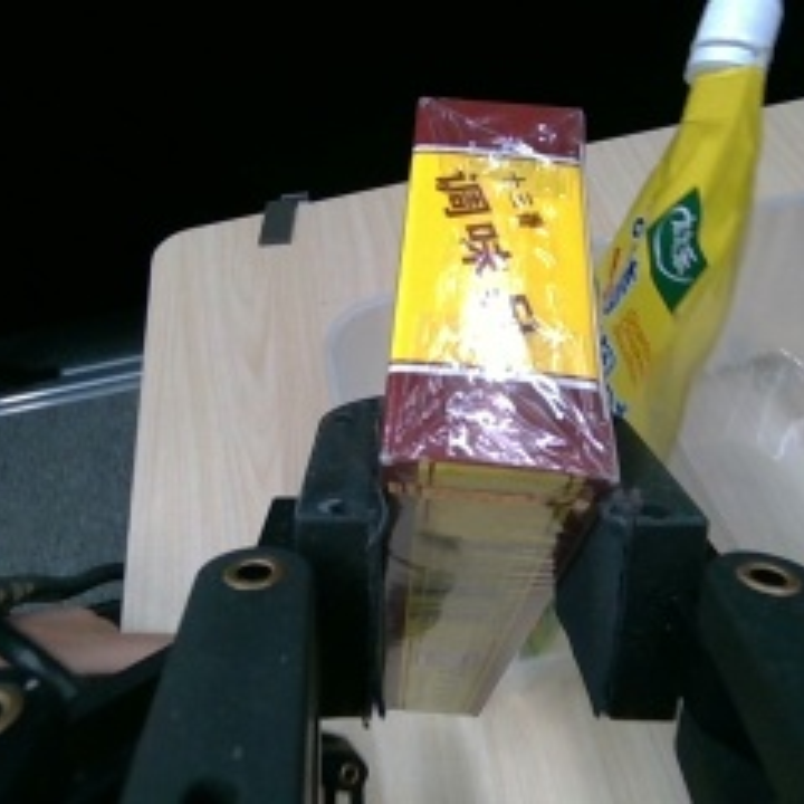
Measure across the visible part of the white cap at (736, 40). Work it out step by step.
Actual span ≈ 2.0 cm
Edge pixels: (695, 40), (772, 40)
Span in the image = 772 - 695 = 77 px
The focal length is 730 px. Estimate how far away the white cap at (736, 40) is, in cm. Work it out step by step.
Depth = focal length · actual span / span in the image = 730 · 2.0 / 77 = 19.0 cm
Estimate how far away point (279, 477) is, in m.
0.362
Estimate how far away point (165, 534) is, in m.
0.351
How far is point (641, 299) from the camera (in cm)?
20.0
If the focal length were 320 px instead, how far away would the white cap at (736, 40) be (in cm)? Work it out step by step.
Depth = focal length · actual span / span in the image = 320 · 2.0 / 77 = 8.3 cm
